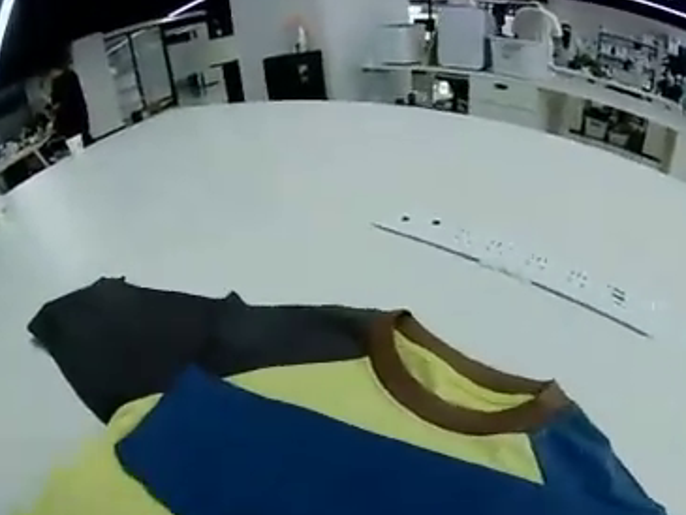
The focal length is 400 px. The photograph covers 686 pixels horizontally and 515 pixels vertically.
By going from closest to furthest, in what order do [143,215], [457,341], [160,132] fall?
[457,341]
[143,215]
[160,132]

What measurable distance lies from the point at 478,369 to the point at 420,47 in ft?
8.392

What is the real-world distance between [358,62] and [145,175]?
2.259 meters

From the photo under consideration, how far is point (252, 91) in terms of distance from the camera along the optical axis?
2.925 m

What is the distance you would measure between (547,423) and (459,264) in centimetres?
18.1

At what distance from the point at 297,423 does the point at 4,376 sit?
1.035 ft

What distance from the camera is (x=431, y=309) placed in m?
0.303

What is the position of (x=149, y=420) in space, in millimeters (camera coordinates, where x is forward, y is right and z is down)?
(219, -127, 100)

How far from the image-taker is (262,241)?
0.419 meters

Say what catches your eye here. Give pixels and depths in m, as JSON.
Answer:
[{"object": "blue sleeve", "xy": [359, 495], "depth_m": 0.173}, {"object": "brown collar", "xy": [452, 397], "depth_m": 0.223}]

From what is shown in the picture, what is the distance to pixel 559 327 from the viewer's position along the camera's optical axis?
0.275 m

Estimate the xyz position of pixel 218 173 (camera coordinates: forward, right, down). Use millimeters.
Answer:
(649, -208, -150)

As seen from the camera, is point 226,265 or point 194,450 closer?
point 194,450

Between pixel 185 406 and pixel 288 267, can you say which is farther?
pixel 288 267

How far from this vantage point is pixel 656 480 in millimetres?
155

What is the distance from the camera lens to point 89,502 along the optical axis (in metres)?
0.170

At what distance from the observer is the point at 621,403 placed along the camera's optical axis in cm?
20.7

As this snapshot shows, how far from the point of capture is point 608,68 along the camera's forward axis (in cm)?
399.7
